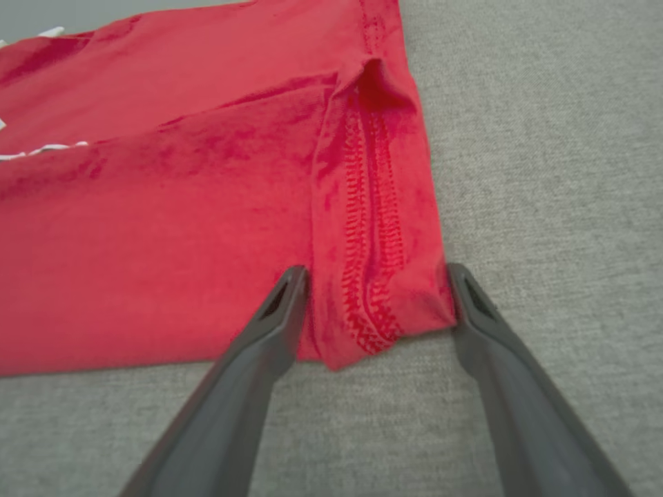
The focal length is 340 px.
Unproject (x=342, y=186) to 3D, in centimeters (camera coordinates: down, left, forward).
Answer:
(-2.1, -0.4, 11.2)

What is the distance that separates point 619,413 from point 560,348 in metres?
0.02

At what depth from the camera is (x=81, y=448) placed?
0.10 metres

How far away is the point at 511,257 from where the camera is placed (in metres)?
0.10

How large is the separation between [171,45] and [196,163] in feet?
0.40

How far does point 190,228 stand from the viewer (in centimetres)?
12.1

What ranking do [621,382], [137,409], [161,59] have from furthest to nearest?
[161,59], [137,409], [621,382]

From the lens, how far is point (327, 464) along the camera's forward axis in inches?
3.19

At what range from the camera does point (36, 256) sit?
129 mm

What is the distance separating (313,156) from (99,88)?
151 mm

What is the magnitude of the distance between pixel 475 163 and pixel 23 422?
16.3 centimetres

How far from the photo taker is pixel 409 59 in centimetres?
15.7

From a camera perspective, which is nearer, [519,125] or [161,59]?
[519,125]

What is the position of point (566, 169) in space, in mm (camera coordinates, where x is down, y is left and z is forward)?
(-27, -79, 108)

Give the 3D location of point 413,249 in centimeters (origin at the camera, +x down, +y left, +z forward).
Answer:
(0.0, -2.4, 9.8)

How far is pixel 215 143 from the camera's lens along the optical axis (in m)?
0.13

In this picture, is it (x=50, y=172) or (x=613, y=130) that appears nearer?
(x=613, y=130)

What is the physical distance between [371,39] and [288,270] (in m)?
0.12

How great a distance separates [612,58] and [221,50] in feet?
0.63

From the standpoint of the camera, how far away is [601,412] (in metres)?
0.07

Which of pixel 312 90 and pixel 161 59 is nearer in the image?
pixel 312 90

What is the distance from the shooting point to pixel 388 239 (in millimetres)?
102

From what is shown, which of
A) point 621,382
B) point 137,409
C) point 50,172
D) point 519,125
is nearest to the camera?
point 621,382
